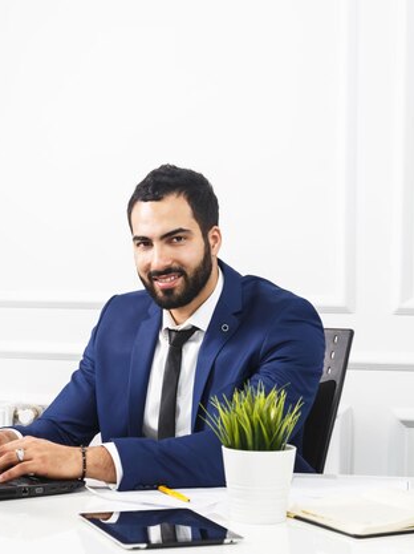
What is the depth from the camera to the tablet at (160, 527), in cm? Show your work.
Edge pixels: (80, 514), (240, 538)
Physical span across the line of sight ≈ 25.6 cm
Apparent span = √((240 − 80)² + (538 − 514)²) = 162 px
Focal length ≈ 1020 px
Distance = focal length × physical span / apparent span = 1020 × 25.6 / 162 = 161.2 cm
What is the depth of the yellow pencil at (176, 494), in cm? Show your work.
Edge pixels: (157, 487), (190, 501)
Physical span across the line of sight ≈ 6.8 cm
Apparent span = √((190 − 157)² + (501 − 487)²) = 36 px
Distance = focal length × physical span / apparent span = 1020 × 6.8 / 36 = 192.7 cm
